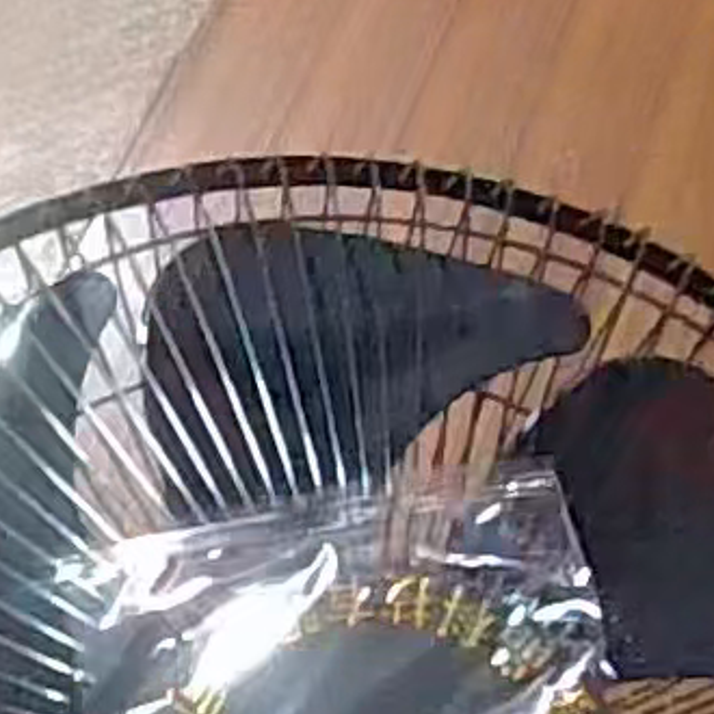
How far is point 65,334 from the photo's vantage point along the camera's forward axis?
1.094ft

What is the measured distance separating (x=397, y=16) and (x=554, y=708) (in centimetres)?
43.5

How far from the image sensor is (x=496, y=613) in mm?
260

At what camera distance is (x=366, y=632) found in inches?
10.05

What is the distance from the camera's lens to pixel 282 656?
0.825 ft

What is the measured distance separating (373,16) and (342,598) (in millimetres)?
420

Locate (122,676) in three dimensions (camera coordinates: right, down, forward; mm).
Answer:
(-44, 59, 250)

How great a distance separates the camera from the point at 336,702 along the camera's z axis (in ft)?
0.818

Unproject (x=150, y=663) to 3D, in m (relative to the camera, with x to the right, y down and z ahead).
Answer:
(-0.038, 0.056, 0.250)

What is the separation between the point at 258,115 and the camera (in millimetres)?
593

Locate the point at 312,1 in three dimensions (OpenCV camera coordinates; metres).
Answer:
(-0.021, -0.167, 0.619)

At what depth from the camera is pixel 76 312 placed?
1.097ft

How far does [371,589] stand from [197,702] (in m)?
0.039

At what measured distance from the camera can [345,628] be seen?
0.255 metres

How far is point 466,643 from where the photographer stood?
0.845 ft
